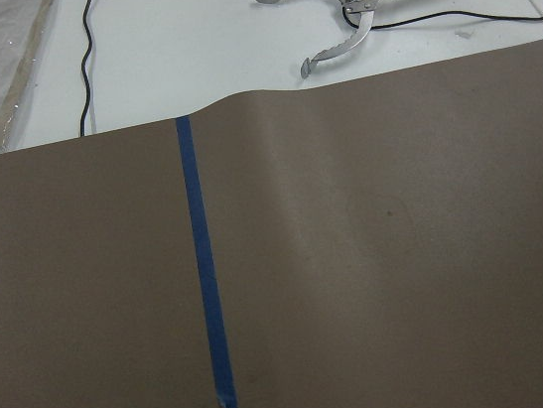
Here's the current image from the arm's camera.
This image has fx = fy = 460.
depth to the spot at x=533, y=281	26.6 centimeters
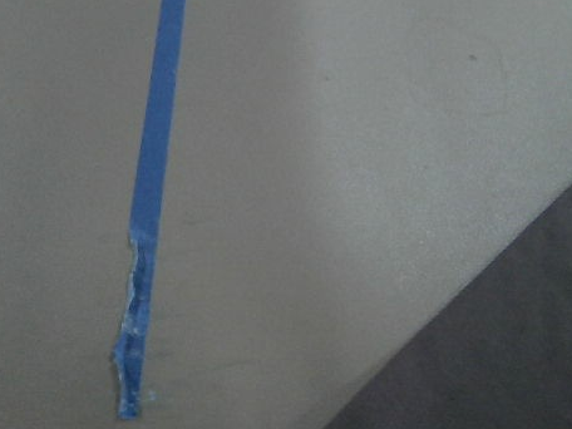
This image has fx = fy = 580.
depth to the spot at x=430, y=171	21.1 centimeters
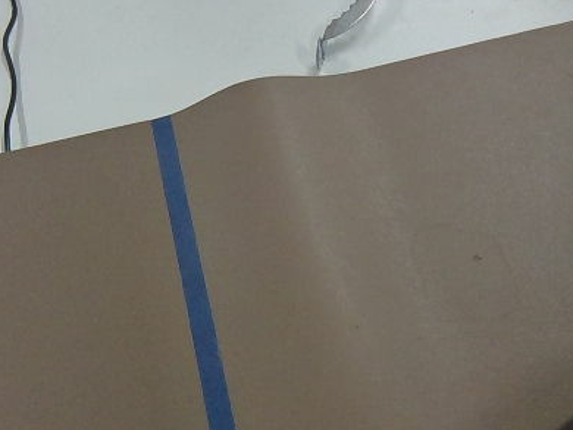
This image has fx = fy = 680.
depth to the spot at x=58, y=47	52.0 centimeters
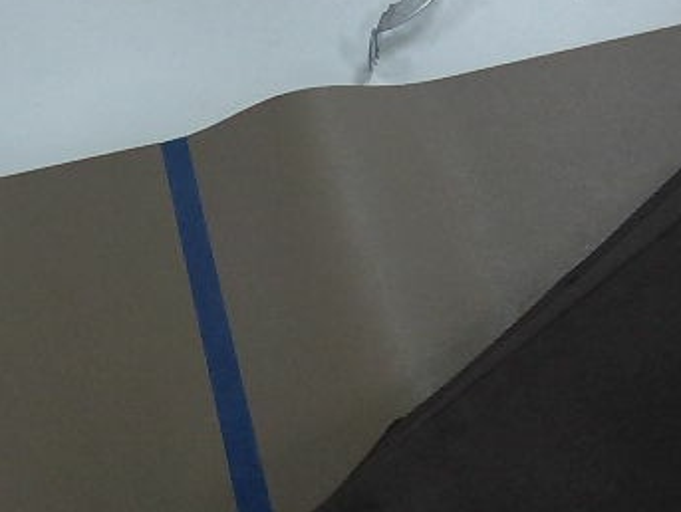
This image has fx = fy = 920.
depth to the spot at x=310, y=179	33.2 centimeters
